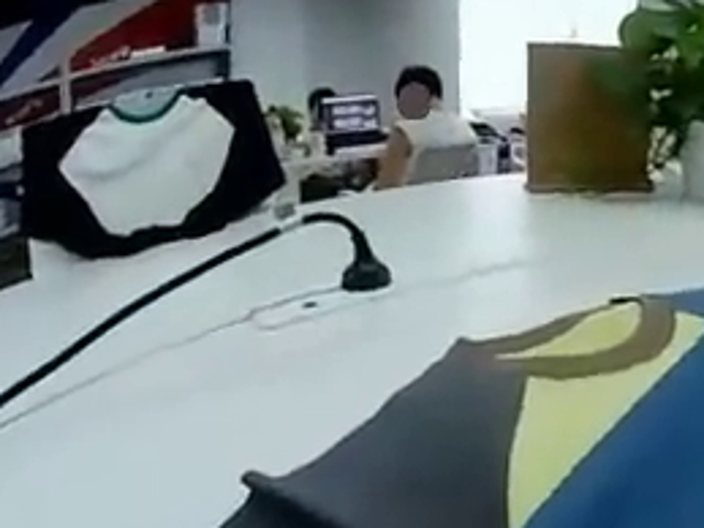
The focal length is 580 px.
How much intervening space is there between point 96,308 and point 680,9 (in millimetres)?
882

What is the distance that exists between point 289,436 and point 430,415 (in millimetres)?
60

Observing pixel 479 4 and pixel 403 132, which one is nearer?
pixel 403 132

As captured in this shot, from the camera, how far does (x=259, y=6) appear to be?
485.6 cm

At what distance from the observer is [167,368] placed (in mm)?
332

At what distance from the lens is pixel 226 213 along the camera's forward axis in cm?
96.5

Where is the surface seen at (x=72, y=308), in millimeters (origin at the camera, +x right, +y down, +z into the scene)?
(-294, 27, 544)

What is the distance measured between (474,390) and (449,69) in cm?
439.9

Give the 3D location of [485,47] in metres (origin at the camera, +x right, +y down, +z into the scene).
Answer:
(0.847, -1.597, 3.894)

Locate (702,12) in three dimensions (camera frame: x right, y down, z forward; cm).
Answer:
(48.4, -42.2, 70.2)

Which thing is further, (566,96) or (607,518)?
(566,96)

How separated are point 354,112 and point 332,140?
9.20 inches

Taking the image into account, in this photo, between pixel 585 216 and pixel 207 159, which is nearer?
pixel 585 216

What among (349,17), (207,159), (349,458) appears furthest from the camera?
(349,17)

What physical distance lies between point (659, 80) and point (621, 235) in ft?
1.37

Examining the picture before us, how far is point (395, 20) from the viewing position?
497.5 cm

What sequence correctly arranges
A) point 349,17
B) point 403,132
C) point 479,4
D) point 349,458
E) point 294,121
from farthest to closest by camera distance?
1. point 349,17
2. point 479,4
3. point 294,121
4. point 403,132
5. point 349,458

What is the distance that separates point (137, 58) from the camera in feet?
14.63

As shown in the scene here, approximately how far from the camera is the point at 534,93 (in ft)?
2.83

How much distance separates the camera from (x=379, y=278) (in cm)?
41.8

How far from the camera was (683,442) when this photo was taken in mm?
169

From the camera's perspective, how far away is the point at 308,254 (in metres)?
0.57

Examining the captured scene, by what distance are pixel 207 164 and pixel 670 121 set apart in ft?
2.50
